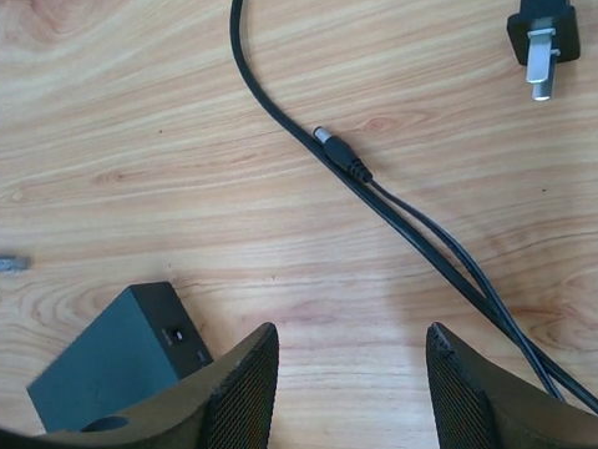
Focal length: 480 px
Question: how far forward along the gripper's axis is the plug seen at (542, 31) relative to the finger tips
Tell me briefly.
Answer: 6.9cm.

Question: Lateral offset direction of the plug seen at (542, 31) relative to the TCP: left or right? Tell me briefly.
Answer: Easy: right.

